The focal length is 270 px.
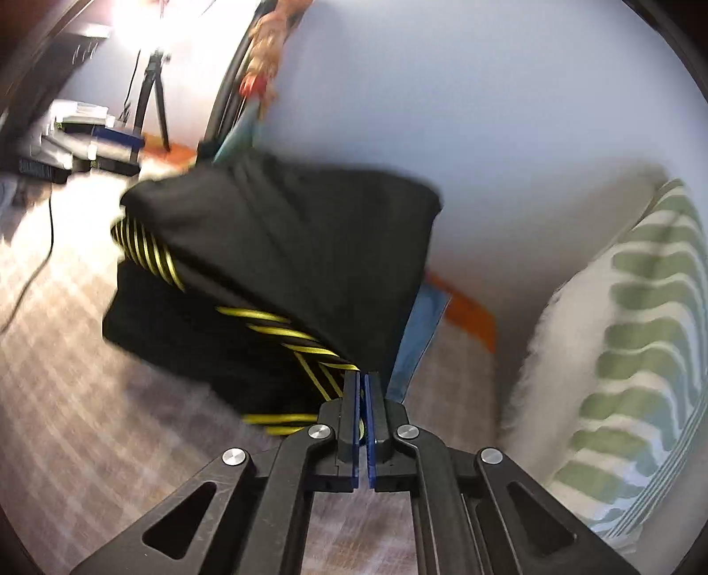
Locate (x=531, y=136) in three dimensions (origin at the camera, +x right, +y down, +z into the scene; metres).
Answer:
(0.226, -0.214, 0.247)

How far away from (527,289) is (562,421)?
245mm

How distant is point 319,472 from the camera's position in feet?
0.20

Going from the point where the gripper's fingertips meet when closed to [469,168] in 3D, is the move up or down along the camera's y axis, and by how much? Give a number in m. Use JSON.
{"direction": "up", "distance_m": 0.217}

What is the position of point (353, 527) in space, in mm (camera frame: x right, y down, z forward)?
(-1, 189, 172)

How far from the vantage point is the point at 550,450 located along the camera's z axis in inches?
7.86

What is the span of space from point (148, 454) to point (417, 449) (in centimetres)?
15.6

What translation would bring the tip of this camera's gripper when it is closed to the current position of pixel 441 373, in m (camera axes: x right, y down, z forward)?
(0.100, 0.046, 0.173)

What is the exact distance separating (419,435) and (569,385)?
26.7cm

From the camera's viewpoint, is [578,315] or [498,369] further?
[498,369]

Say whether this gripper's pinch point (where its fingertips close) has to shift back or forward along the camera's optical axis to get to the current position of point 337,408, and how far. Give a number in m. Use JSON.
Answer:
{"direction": "back", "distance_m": 0.038}

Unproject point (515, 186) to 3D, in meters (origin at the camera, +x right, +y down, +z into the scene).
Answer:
(0.218, -0.159, 0.301)

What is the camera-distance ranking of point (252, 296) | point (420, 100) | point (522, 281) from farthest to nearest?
1. point (522, 281)
2. point (420, 100)
3. point (252, 296)

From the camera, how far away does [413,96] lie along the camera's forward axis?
264 mm

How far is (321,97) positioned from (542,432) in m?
0.50

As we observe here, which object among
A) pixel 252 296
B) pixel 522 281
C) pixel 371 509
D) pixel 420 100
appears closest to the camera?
pixel 252 296

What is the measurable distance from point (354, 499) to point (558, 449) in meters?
0.21

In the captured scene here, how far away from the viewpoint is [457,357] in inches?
12.91

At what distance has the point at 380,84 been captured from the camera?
26.5cm

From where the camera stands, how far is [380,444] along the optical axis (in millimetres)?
71

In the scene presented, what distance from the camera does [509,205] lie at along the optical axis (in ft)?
1.06

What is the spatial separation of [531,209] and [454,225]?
0.12 metres

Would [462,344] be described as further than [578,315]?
Yes

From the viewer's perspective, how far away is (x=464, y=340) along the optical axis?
1.158ft

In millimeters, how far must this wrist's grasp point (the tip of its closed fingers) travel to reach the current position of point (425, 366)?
190

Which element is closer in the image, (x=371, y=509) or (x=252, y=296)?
(x=252, y=296)

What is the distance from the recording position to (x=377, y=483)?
6.3cm
